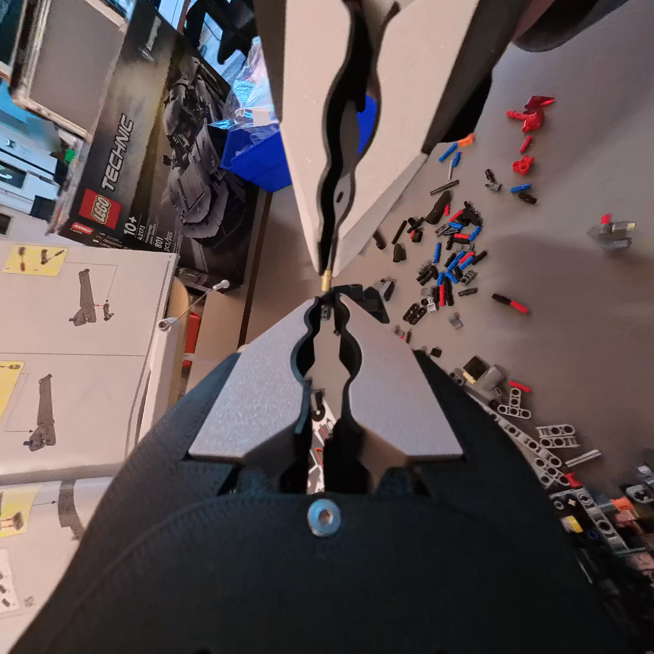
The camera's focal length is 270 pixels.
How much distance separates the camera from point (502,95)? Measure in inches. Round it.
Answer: Roughly 12 inches
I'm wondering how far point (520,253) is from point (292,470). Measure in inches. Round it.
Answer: Roughly 13 inches
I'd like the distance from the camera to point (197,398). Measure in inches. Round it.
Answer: Roughly 3 inches
